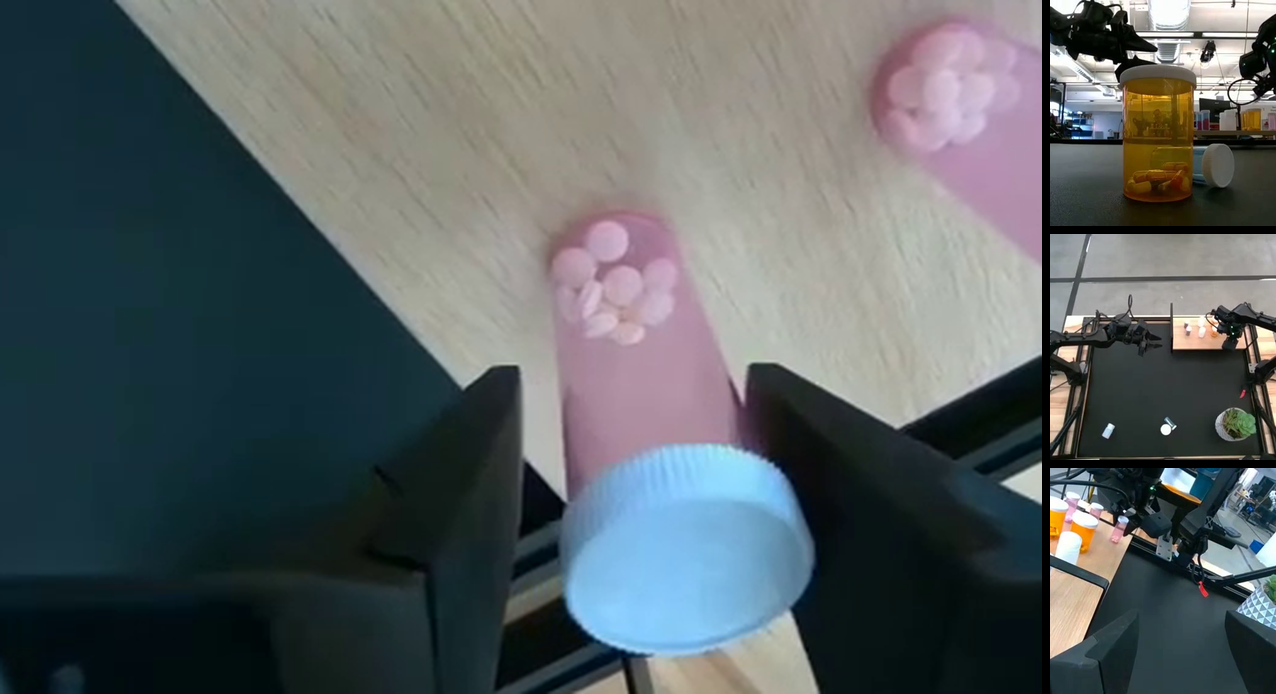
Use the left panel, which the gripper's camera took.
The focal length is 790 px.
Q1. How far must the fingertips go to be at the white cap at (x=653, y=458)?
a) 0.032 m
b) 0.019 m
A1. a

